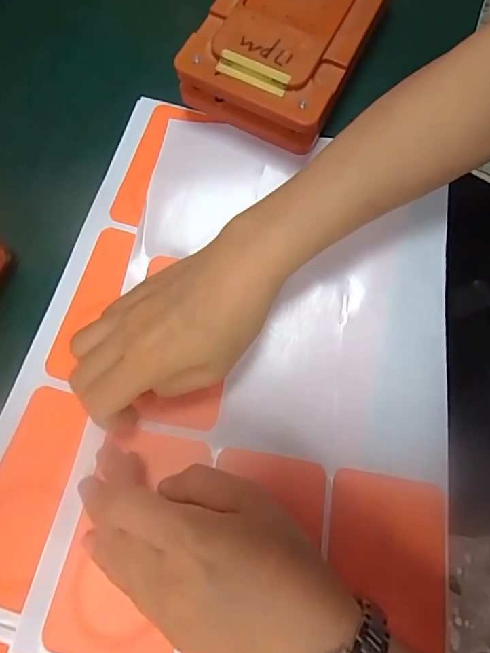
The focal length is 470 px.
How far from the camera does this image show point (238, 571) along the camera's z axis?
0.263 meters

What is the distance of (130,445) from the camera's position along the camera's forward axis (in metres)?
0.328

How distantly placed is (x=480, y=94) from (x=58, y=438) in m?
0.336

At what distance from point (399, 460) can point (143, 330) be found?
184 mm

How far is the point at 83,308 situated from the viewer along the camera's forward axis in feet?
1.158

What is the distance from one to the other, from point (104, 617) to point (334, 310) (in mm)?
220

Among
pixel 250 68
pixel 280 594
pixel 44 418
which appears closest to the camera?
pixel 280 594

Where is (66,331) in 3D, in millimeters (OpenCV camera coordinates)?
(-126, -2, 349)

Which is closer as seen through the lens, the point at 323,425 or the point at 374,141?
the point at 374,141

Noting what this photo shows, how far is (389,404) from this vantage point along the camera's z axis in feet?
1.117

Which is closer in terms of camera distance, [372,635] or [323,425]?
[372,635]

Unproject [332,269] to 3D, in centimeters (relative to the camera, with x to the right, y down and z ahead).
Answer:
(6.5, -4.7, 34.8)

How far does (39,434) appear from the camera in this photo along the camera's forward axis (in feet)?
1.100

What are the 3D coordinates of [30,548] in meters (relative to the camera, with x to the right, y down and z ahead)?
(-0.123, 0.119, 0.318)

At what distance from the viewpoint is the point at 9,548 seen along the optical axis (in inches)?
12.53

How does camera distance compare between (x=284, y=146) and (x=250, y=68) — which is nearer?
(x=250, y=68)

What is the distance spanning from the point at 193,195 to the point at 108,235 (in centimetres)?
7.1

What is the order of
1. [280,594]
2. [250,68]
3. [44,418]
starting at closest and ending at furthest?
[280,594] → [250,68] → [44,418]

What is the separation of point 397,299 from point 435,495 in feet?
0.403

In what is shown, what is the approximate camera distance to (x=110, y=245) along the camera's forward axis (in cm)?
35.4

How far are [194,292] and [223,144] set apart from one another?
150mm

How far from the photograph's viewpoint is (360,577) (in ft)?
1.063

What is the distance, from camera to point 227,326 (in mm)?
275
